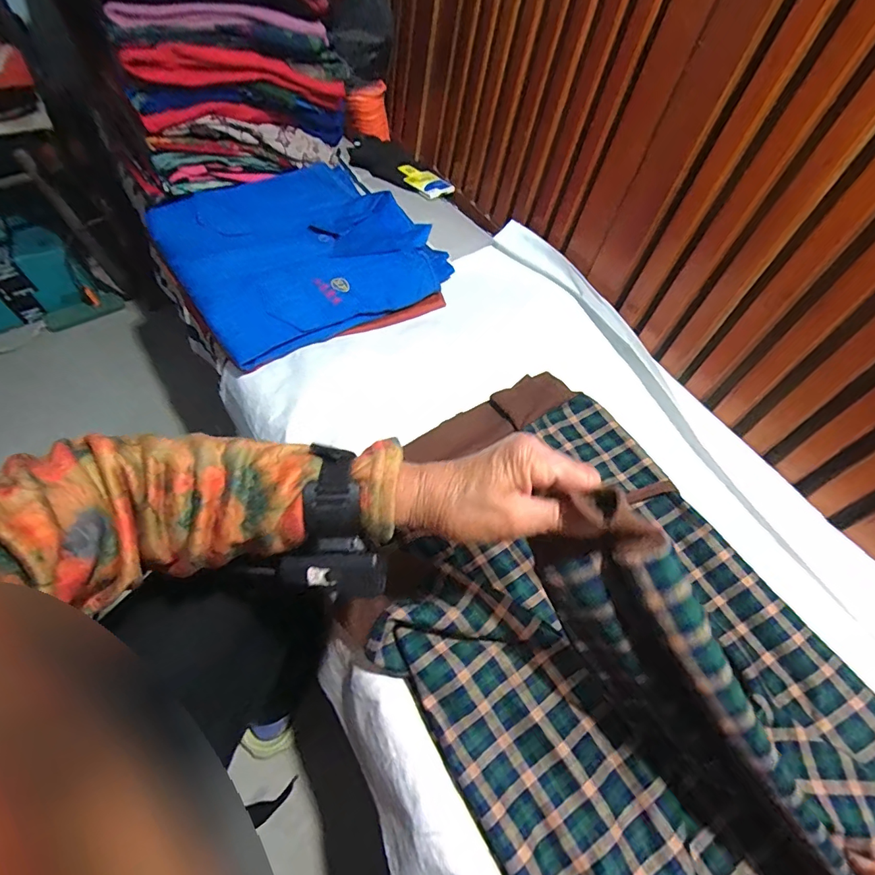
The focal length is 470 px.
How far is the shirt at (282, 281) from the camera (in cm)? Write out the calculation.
Opposite edges: (199, 317), (427, 225)
Actual span ≈ 37.2 cm
Span in pixels = √((427 − 199)² + (317 − 225)²) = 246 px
Distance from the camera = focal length × actual span / span in pixels = 470 × 37.2 / 246 = 71.1 cm
